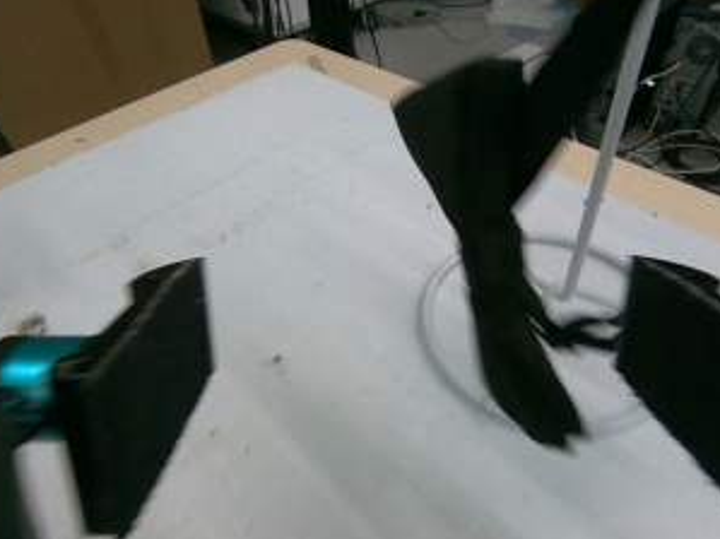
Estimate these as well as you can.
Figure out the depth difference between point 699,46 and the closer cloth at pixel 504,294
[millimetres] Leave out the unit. 1228
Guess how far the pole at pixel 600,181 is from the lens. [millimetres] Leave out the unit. 209
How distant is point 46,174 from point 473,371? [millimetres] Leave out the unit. 388
